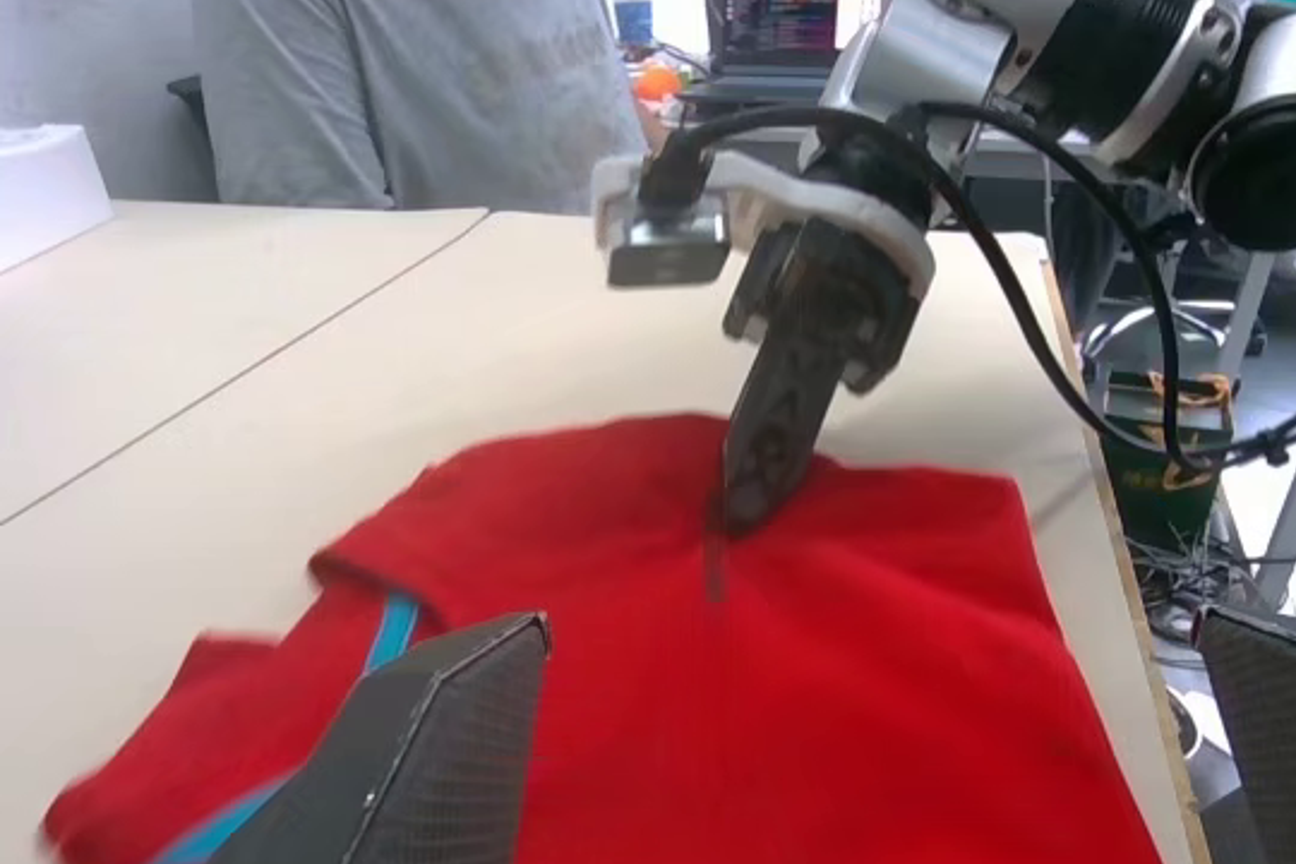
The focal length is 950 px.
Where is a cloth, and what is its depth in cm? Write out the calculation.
Position in the image: (354, 97)
Edge pixels: (205, 99), (632, 99)
Span in pixels = 632 − 205 = 427 px
Physical span ≈ 37.5 cm
Depth = focal length × physical span ÷ span in pixels = 950 × 37.5 ÷ 427 = 83.4 cm
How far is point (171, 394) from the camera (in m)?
0.444
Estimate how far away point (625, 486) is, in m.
0.334
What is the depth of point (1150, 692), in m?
0.248
